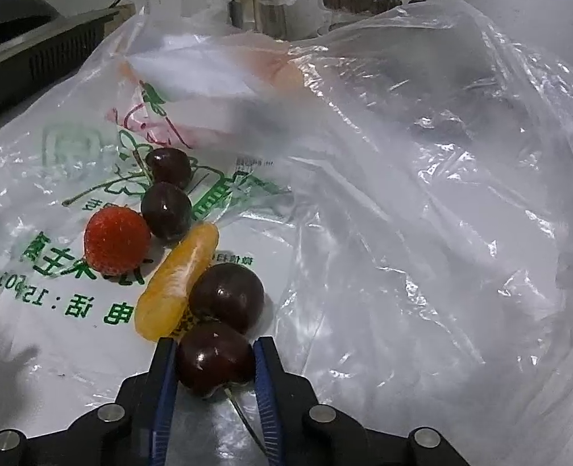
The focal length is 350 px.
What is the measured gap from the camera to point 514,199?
0.095 metres

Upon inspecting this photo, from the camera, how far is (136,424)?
68mm

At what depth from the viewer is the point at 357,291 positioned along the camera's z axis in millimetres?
137

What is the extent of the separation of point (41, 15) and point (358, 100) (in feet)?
1.954

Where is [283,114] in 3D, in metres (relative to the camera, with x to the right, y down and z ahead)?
(0.000, -0.058, 0.166)

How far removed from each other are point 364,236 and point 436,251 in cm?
3.4

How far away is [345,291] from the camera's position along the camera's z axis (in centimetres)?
14.0

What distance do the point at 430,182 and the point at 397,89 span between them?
3.3 centimetres

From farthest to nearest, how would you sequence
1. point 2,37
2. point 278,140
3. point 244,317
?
point 2,37
point 278,140
point 244,317

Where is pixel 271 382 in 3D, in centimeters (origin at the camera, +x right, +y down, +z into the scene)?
(-0.3, 4.1, 9.0)

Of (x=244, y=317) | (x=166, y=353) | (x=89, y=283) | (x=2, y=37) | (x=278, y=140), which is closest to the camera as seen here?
(x=166, y=353)

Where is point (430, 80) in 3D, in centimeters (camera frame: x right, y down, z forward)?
(4.9, -5.0, 10.2)

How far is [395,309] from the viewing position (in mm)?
125

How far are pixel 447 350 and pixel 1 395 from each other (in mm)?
180

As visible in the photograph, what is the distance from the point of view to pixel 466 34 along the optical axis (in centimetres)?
7.9

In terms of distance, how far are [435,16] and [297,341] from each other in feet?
0.410

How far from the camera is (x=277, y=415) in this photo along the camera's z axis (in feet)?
0.255

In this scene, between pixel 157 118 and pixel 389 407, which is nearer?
pixel 389 407

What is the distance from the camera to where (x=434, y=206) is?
113 millimetres

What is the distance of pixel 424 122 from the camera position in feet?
0.362

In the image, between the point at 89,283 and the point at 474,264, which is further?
the point at 89,283

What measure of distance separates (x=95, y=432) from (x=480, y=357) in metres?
0.114

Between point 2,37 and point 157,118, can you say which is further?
point 2,37
